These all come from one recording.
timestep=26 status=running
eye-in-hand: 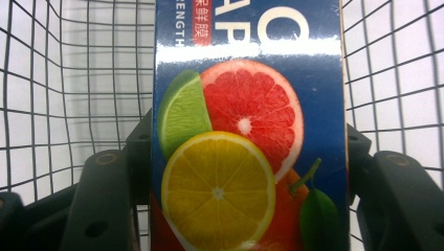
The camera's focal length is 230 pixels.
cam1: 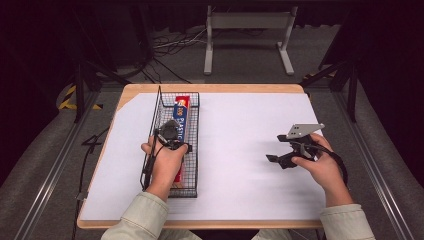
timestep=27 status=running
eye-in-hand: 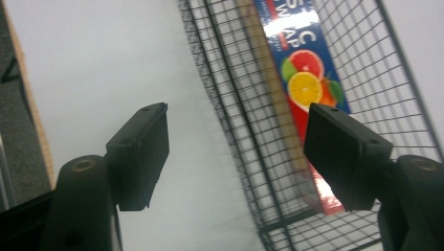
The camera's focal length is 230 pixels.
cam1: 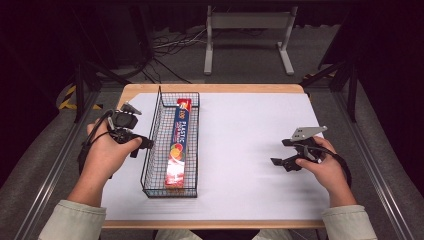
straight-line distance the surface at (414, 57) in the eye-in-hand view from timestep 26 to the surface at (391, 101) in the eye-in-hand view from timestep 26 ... 36 millimeters
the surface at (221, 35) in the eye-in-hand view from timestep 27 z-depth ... 253 millimeters
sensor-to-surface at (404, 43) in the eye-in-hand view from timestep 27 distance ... 263 millimeters
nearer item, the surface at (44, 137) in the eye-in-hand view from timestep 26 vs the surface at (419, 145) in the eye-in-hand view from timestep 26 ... The surface at (44, 137) in the eye-in-hand view from timestep 26
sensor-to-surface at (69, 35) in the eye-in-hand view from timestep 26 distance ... 125 millimeters
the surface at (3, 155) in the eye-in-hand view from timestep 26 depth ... 118 millimeters
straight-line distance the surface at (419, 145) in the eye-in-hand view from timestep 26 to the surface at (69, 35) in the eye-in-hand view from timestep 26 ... 224 millimeters
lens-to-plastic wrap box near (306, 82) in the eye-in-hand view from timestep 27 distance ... 194 millimeters
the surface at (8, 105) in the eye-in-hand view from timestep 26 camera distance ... 120 millimeters
